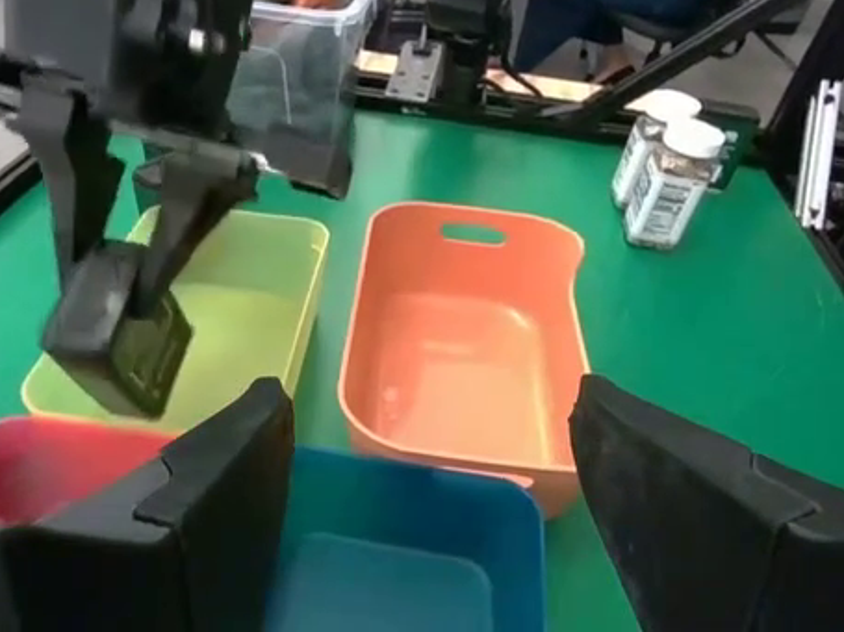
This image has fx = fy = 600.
**How far away along the pointing direction is the blue bin at column 412, row 540 from the gripper fingertips? Report lengths in cm. Just the number.**
15.3

**if the hand moves 60 centimeters straight ahead, does it still fall short of the yellow-green plastic bin at column 247, row 282**
nope

**How much do the fingers need to go left or right to get in line with the orange bin at column 466, row 356? Report lengths in cm.**
right: 5.3

**Looking at the image, does the yellow-green plastic bin at column 247, row 282 sit to the right of the end effector?**
nope

**Please estimate how far the orange bin at column 466, row 356 lies ahead of the gripper tips along its pointing axis. Report lengths in cm. Just the number.**
28.8

